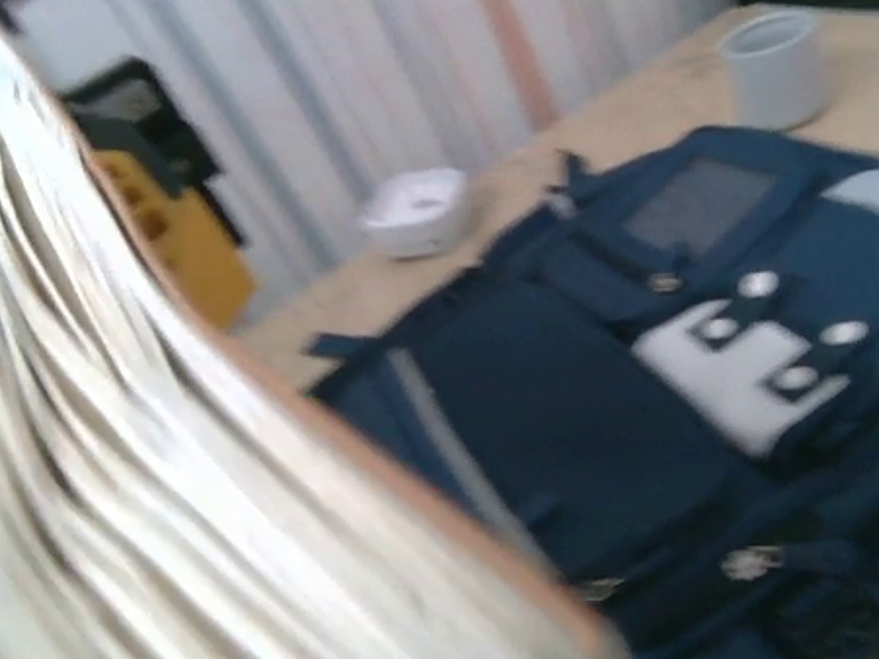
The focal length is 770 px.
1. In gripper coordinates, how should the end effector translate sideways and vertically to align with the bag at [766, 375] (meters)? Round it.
Right 0.12 meters; down 0.12 meters
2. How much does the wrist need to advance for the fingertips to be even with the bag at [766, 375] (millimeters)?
257 millimeters
